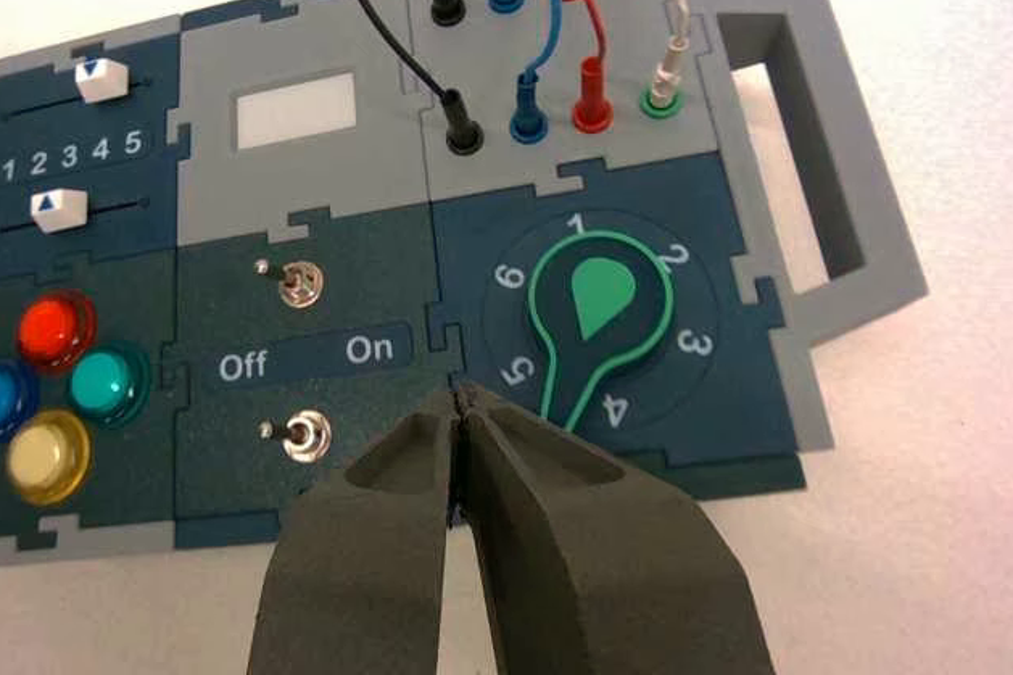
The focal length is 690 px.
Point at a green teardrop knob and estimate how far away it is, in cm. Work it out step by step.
Location: (595, 314)
Edges: (533, 271), (627, 363)
Apparent span = √((627 − 533)² + (363 − 271)²) = 132 px
Real span ≈ 3.7 cm
Depth = focal length × real span ÷ apparent span = 690 × 3.7 ÷ 132 = 19.3 cm
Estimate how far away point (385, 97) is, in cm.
25.6
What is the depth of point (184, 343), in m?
0.245
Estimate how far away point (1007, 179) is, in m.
0.282
